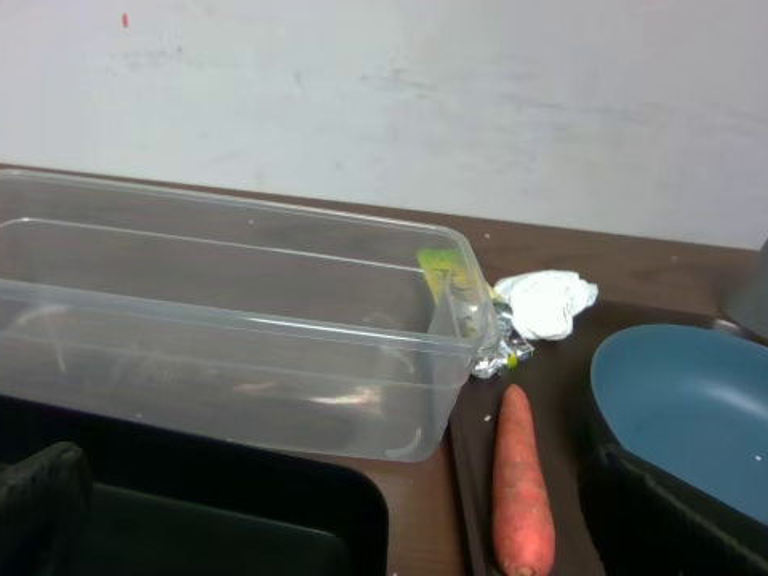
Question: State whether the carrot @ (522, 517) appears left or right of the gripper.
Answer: right

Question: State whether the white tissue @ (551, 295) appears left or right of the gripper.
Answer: right

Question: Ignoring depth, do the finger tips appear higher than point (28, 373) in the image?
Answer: no

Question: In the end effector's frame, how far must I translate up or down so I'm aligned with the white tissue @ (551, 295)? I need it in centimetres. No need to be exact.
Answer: 13 cm down

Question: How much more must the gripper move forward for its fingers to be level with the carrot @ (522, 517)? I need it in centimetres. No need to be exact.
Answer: 10 cm

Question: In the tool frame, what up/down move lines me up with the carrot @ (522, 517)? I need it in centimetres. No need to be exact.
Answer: 14 cm down

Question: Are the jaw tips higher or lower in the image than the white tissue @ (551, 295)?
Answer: lower

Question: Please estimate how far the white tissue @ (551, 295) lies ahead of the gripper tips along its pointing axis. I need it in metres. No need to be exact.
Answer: 0.32 m

